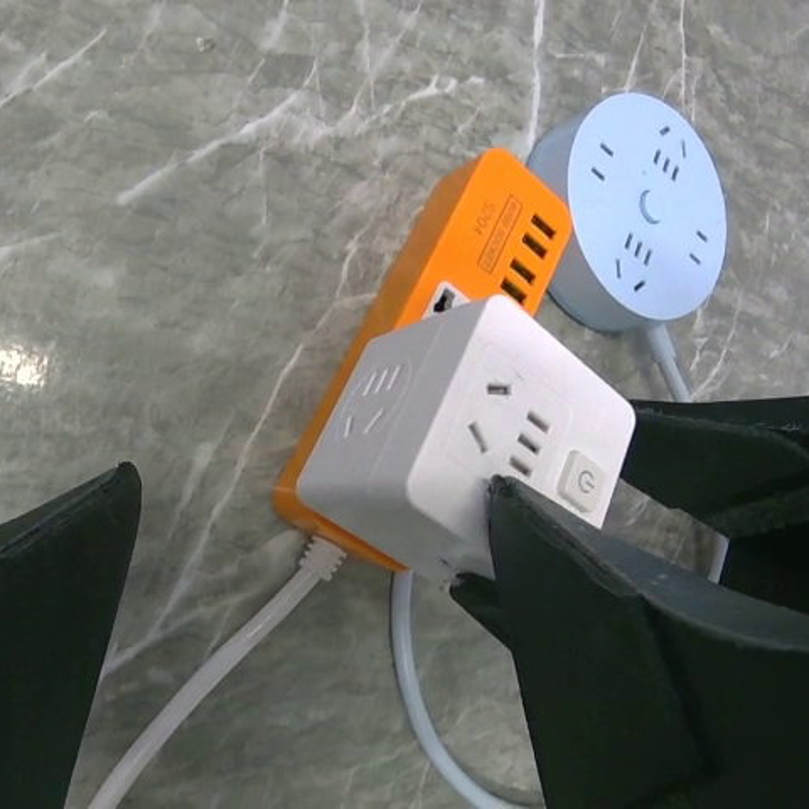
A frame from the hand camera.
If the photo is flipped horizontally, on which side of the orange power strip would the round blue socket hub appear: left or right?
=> Left
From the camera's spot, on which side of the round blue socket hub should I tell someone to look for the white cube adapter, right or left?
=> Left
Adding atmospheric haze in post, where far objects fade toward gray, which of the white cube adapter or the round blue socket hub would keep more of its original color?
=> The white cube adapter
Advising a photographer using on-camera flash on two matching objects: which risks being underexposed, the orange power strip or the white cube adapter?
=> The orange power strip
